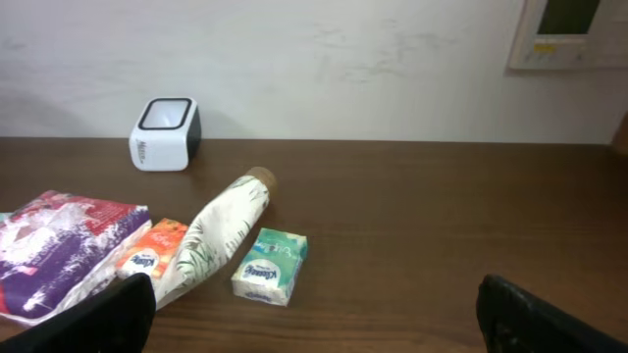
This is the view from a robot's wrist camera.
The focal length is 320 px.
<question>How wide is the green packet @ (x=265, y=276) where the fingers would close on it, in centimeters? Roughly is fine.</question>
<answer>5</answer>
